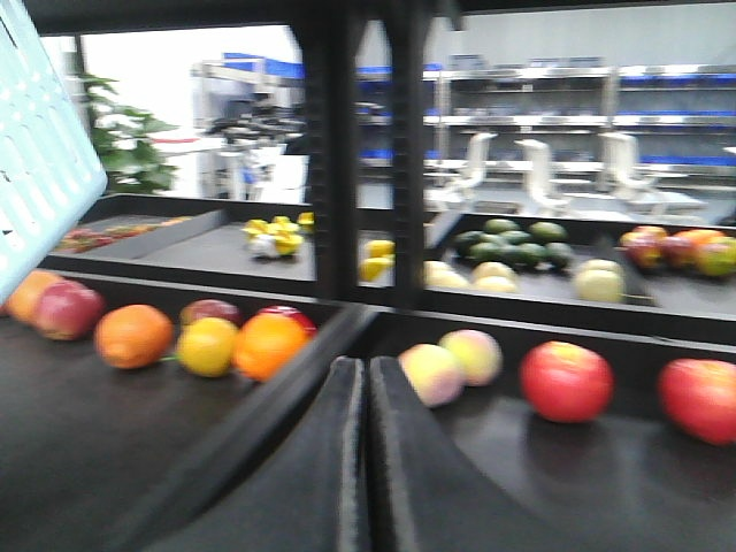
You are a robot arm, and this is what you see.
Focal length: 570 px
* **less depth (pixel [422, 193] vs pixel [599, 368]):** pixel [599, 368]
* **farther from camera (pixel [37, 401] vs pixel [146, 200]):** pixel [146, 200]
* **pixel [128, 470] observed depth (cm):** 59.1
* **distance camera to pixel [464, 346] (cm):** 74.7
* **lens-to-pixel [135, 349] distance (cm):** 78.9
